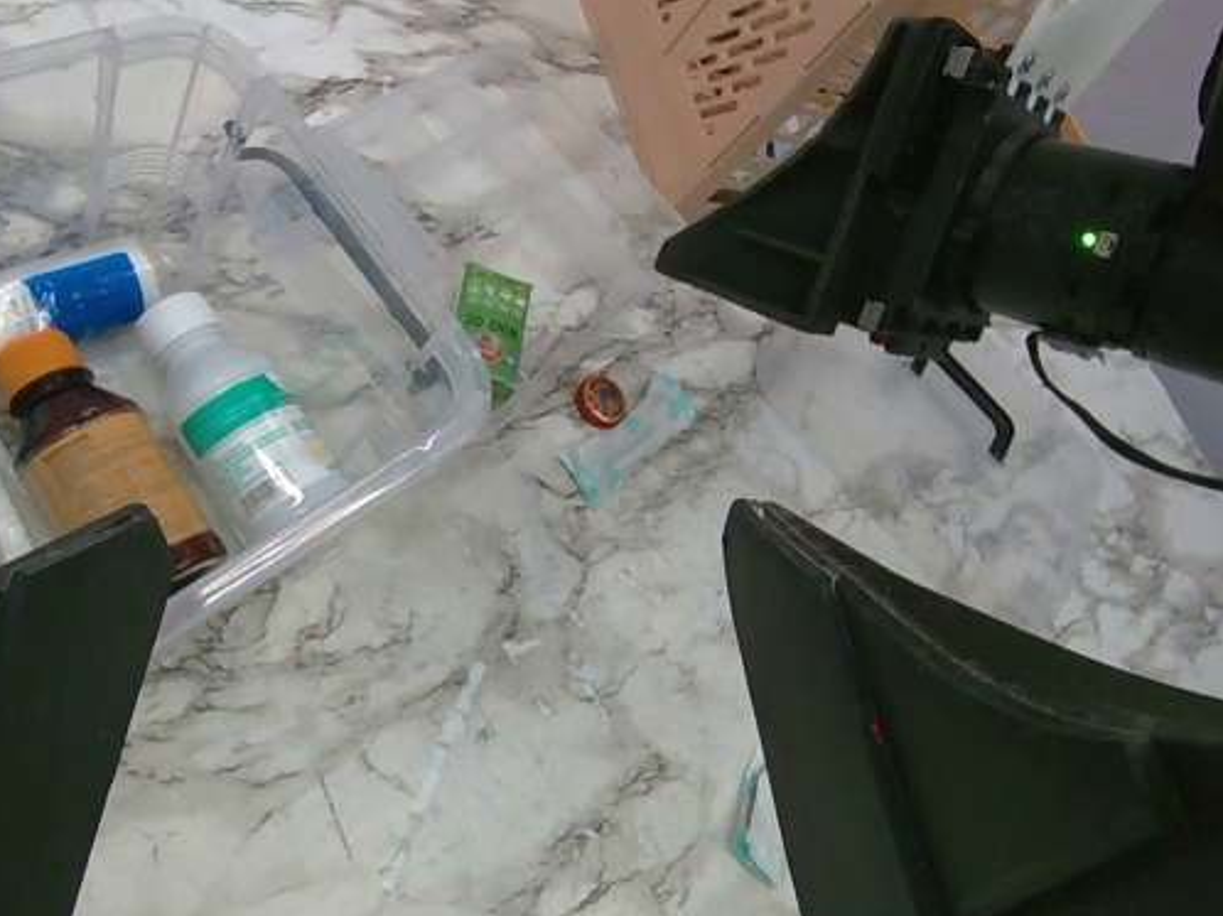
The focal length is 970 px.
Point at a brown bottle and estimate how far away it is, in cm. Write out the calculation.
Pixel: (92, 458)
Edges: (38, 501), (150, 430)
Size in the image = sqrt((150 - 38)**2 + (501 - 430)**2) = 133 px
Physical size ~ 4.1 cm
Depth = focal length * physical size / size in the image = 970 * 4.1 / 133 = 29.9 cm
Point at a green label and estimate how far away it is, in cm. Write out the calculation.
Pixel: (244, 403)
Edges: (187, 440), (277, 386)
Size in the image = sqrt((277 - 187)**2 + (440 - 386)**2) = 105 px
Physical size ~ 3.7 cm
Depth = focal length * physical size / size in the image = 970 * 3.7 / 105 = 34.2 cm
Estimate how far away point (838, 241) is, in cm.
30.0
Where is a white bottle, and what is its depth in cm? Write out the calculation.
Pixel: (261, 453)
Edges: (181, 441), (275, 379)
Size in the image = sqrt((275 - 181)**2 + (441 - 379)**2) = 113 px
Physical size ~ 3.9 cm
Depth = focal length * physical size / size in the image = 970 * 3.9 / 113 = 33.5 cm
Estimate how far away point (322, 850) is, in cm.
33.0
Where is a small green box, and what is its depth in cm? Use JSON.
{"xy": [494, 303], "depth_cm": 43.8}
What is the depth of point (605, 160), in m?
0.554
